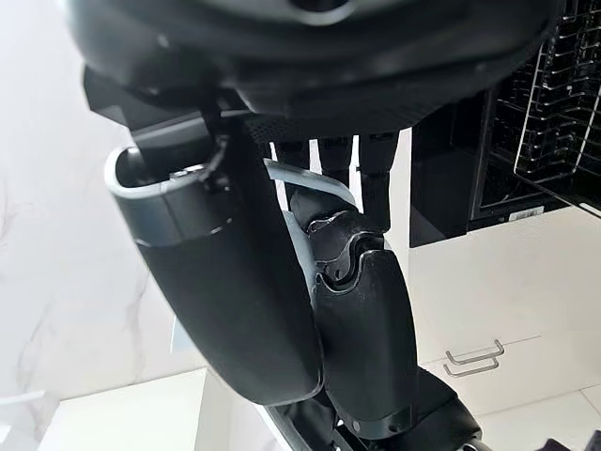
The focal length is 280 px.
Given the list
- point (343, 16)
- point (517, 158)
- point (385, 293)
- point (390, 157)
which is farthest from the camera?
point (517, 158)

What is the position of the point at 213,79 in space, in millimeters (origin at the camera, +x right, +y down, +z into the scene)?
(-14, -26, 48)

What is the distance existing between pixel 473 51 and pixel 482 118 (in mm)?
391

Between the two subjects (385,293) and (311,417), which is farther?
(311,417)

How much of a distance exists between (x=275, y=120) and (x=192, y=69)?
0.023 meters

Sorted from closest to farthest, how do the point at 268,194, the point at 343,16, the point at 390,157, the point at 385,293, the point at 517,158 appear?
the point at 343,16 → the point at 268,194 → the point at 385,293 → the point at 390,157 → the point at 517,158

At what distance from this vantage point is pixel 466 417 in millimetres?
133

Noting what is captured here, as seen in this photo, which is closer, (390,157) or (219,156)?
(219,156)

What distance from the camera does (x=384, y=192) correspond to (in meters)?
0.135

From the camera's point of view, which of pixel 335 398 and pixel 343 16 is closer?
pixel 343 16

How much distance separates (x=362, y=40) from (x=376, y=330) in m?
0.084

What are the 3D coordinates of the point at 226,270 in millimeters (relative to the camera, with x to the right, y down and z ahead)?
(-16, 8, 62)

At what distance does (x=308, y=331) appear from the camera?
0.261 ft

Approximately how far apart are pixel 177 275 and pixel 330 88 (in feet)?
0.162

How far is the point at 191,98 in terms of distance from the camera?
0.050m

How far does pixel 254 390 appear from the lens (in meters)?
0.082

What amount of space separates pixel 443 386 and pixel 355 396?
6.6cm

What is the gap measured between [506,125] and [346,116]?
16.32 inches

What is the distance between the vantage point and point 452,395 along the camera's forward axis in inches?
5.60

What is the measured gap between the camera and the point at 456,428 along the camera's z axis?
12.6 cm

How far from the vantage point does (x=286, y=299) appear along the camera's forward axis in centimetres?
7.1

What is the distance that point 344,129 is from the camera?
0.237 ft

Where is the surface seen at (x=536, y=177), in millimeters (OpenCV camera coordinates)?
(346, -82, 407)
